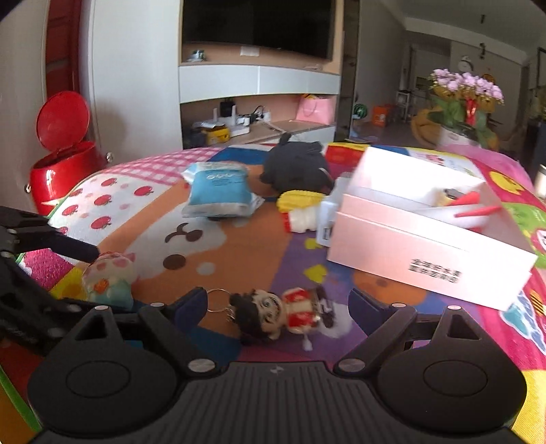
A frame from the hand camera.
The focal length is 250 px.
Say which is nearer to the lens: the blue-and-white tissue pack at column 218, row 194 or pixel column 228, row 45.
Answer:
It looks like the blue-and-white tissue pack at column 218, row 194 is nearer.
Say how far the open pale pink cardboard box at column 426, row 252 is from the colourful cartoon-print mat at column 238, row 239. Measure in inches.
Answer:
That's roughly 7.0 inches.
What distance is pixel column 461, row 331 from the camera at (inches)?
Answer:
2.7 inches.
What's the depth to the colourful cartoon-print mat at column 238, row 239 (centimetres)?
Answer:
Looks like 25.8 centimetres.
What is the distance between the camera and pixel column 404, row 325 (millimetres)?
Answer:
Depth: 73 millimetres.
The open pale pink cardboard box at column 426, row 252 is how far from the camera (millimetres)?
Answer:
Maybe 183 millimetres.
